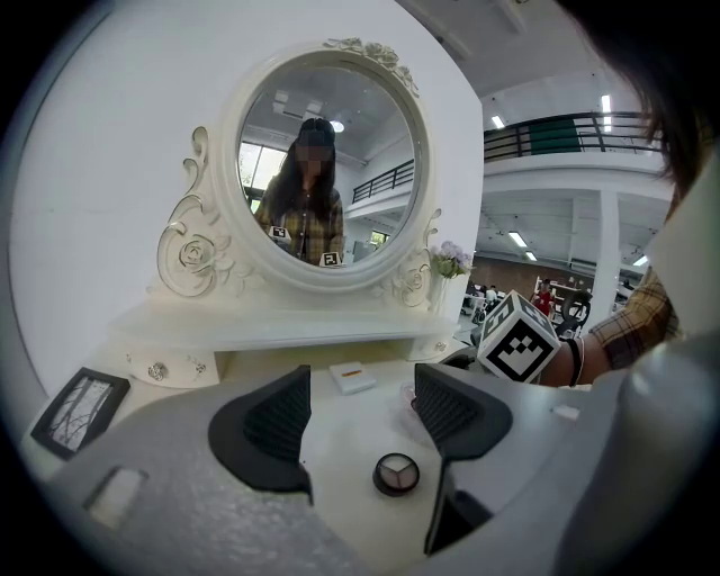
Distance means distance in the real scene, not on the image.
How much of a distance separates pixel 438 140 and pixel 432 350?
0.649m

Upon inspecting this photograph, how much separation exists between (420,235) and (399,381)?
369mm

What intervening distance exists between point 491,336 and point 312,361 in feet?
1.029

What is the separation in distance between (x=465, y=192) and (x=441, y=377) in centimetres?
73.6

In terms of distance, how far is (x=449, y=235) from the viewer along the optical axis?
0.534 metres

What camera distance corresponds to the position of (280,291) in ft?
1.046

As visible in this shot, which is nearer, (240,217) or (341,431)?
(341,431)

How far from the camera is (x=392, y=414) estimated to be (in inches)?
8.83

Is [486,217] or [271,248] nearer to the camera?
[271,248]

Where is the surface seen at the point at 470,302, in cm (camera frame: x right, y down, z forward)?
(340.7, 59.3, 478.7)

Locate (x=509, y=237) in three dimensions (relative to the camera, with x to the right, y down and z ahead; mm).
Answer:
(3690, -1146, 3402)

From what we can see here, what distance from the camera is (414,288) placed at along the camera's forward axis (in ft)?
1.557

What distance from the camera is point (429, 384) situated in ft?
0.249

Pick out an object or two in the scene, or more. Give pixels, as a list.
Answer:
- small round dark eyeshadow compact [397,474]

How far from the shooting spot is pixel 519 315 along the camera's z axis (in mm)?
124

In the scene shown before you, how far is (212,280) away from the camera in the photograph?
0.811 feet

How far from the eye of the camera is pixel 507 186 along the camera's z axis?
177.9 cm

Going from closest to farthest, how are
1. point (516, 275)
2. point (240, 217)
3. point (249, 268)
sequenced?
point (240, 217) < point (249, 268) < point (516, 275)
